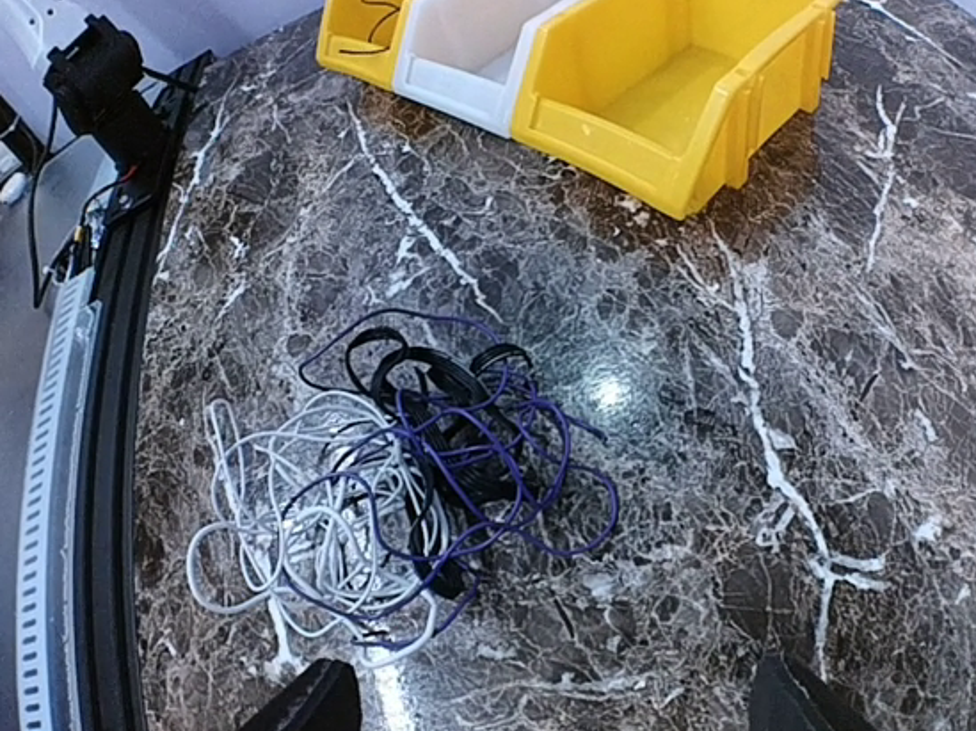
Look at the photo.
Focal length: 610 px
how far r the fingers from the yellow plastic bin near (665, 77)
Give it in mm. The yellow plastic bin near (665, 77) sits 383 mm from the gripper's fingertips.
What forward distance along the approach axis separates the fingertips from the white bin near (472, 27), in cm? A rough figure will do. Looking down the gripper's axis, the fingertips are behind the white bin near (472, 27) by 40 cm.
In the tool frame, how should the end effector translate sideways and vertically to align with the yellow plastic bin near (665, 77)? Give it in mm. To line the gripper up with the yellow plastic bin near (665, 77) in its own frame, it should move 74 mm right and 114 mm up.
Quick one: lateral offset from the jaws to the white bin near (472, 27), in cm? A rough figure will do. Measured left/right from the fingertips, the white bin near (472, 27) sits 6 cm left.
